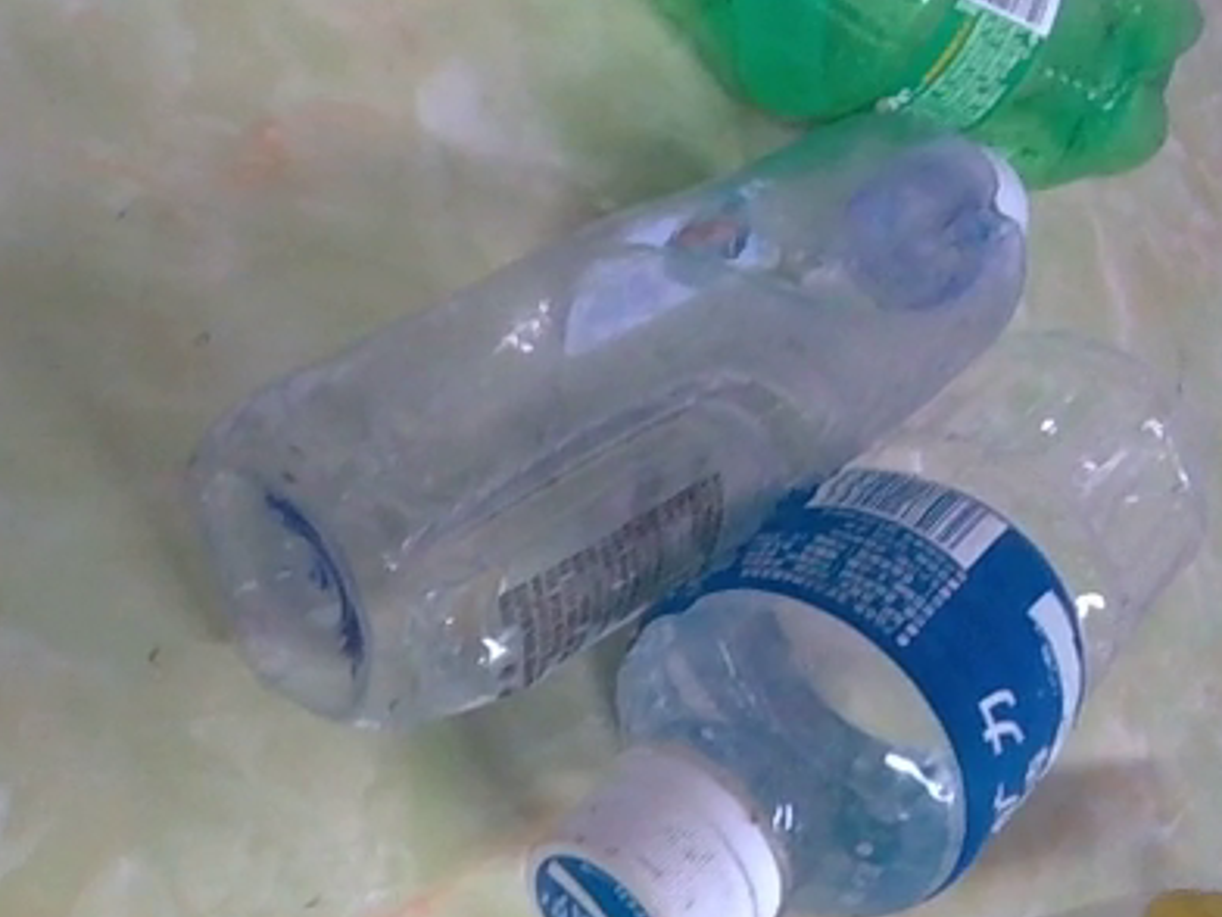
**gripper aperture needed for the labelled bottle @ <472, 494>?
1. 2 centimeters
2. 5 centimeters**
2

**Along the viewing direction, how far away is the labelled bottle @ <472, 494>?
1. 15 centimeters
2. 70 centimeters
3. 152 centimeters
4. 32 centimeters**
1

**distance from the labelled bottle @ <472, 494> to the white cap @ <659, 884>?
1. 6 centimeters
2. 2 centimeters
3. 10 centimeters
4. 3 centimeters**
1

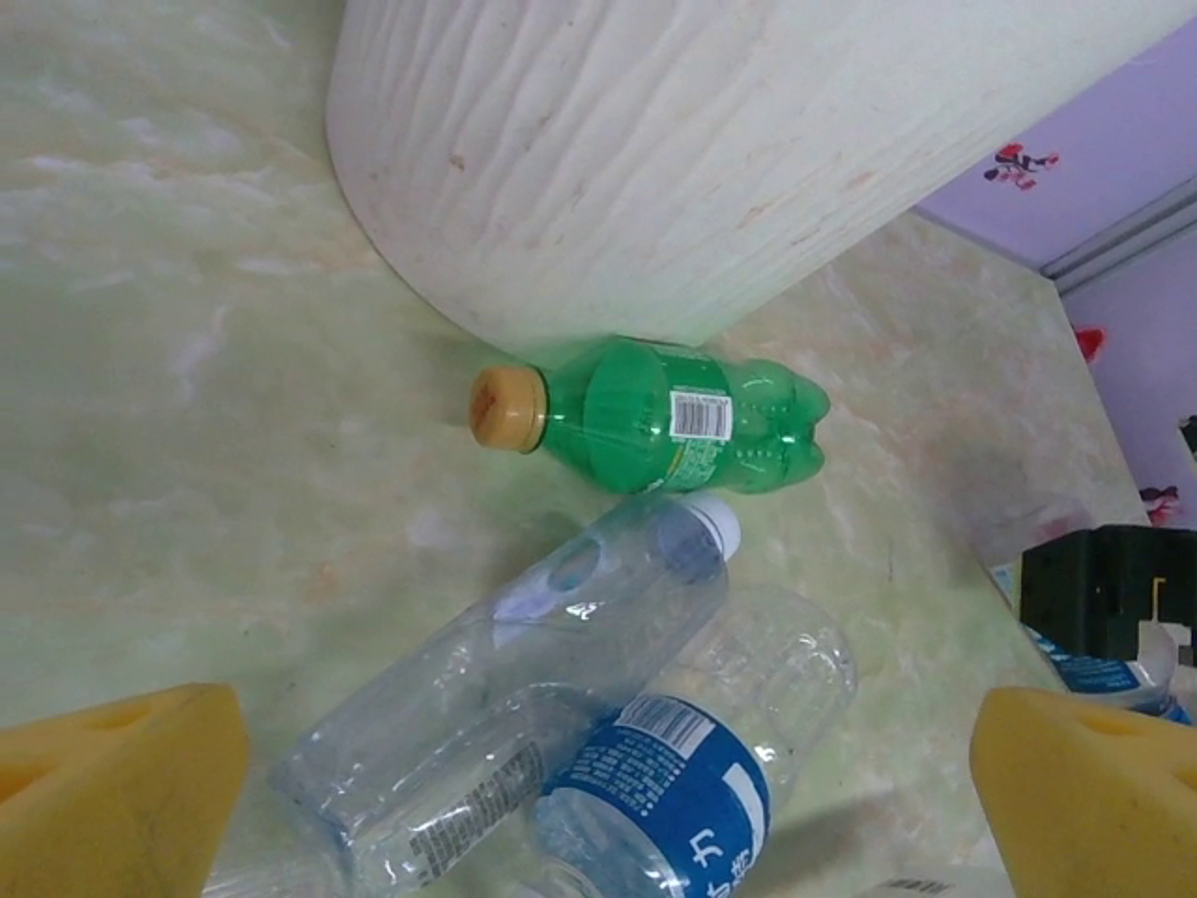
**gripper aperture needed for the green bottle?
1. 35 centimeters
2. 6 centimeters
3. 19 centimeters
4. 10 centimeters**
2

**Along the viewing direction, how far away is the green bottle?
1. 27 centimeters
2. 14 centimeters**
1

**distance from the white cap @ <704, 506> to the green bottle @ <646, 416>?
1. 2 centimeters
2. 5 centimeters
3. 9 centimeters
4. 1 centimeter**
2

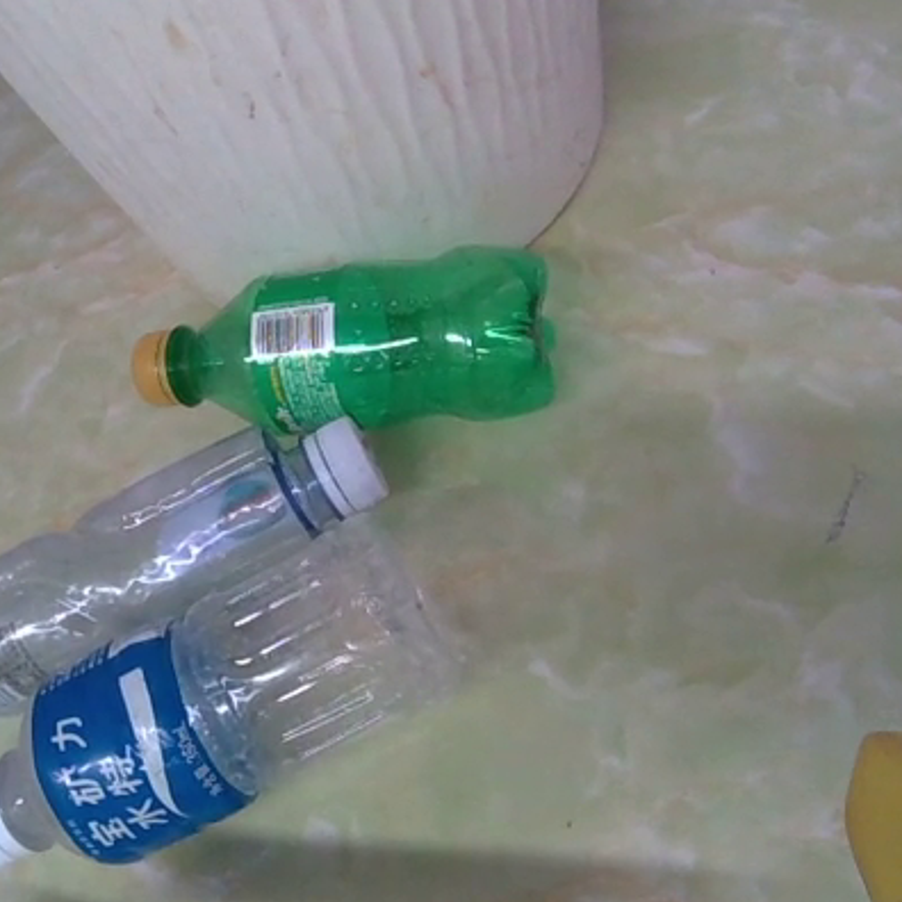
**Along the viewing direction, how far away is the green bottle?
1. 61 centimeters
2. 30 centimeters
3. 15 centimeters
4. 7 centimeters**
2

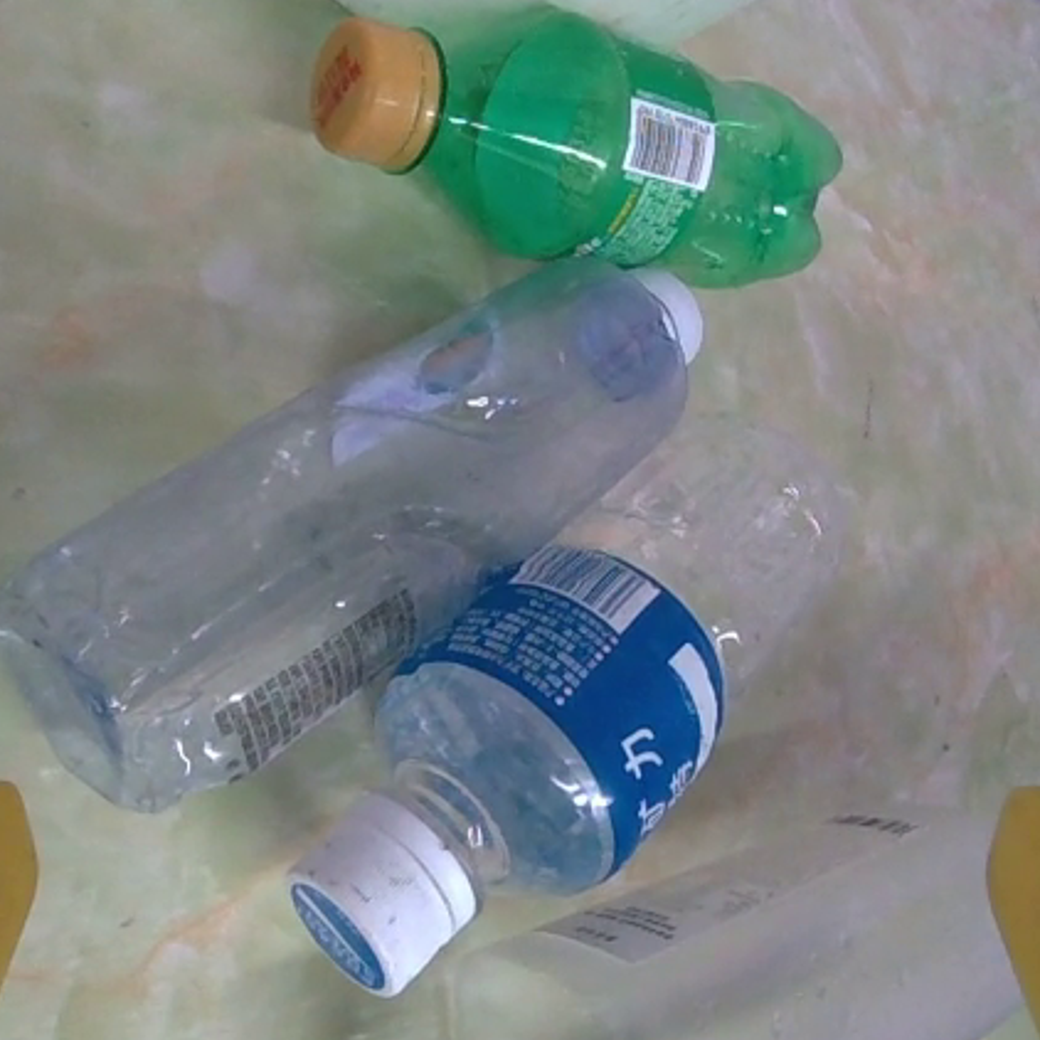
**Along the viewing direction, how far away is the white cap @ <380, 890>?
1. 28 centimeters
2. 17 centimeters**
2

